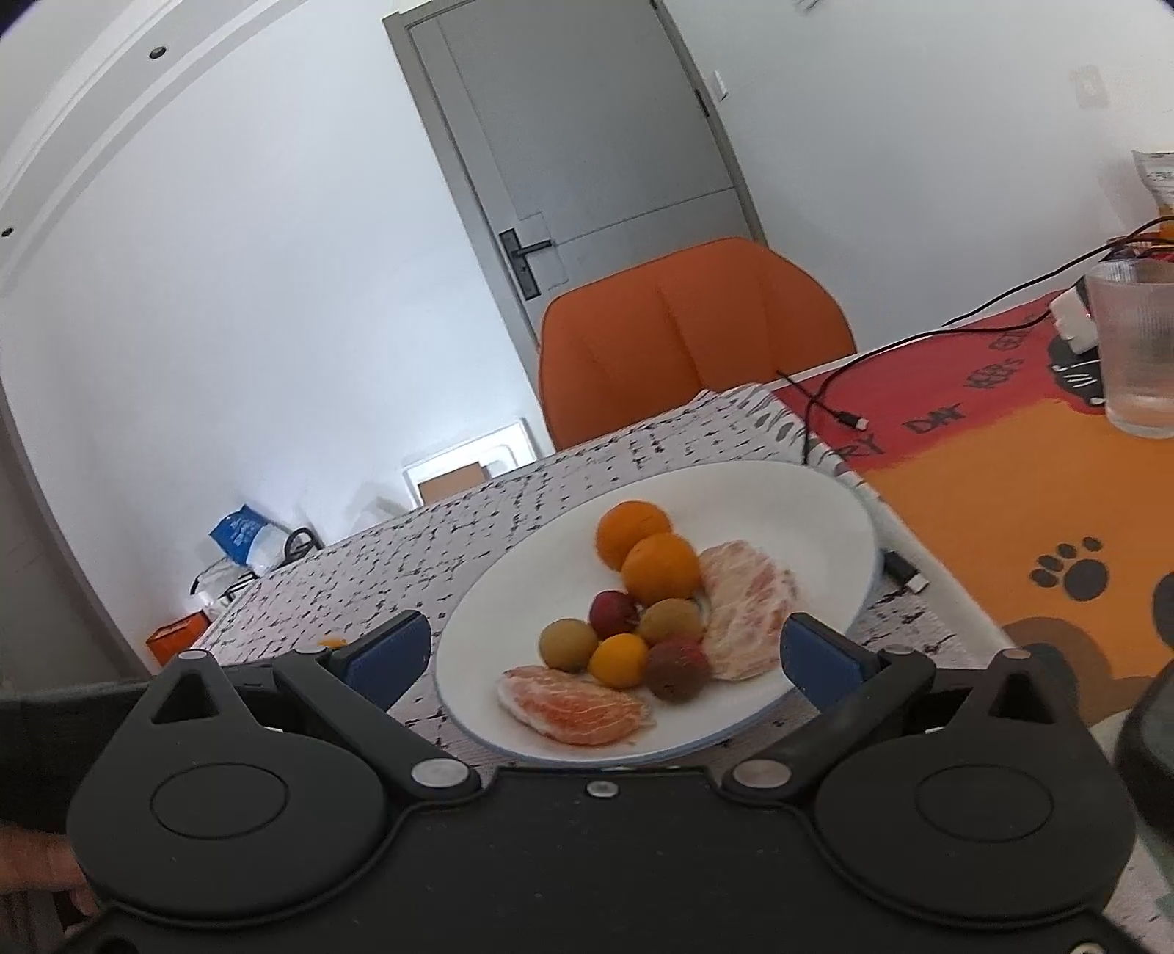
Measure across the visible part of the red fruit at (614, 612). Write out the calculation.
True size ≈ 2.3 cm
Opposite edges: (589, 618), (638, 607)
Size in pixels = √((638 - 589)² + (618 - 607)²) = 50 px
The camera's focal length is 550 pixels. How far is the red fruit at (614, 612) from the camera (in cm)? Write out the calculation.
Depth = focal length × true size / size in pixels = 550 × 2.3 / 50 = 25.3 cm
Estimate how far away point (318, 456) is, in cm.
178.6
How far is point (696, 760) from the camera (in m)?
0.179
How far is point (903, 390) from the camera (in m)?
0.405
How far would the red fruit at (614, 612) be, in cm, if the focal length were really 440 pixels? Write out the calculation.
Depth = focal length × true size / size in pixels = 440 × 2.3 / 50 = 20.2 cm
